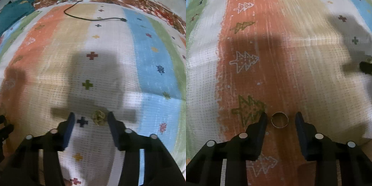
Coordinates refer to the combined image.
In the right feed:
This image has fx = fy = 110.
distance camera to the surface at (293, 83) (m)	0.135
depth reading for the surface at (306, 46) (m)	0.144
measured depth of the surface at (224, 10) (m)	0.158
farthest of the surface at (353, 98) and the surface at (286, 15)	surface at (286, 15)
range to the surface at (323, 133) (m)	0.124
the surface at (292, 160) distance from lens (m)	0.116
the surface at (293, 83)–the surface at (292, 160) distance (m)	0.096
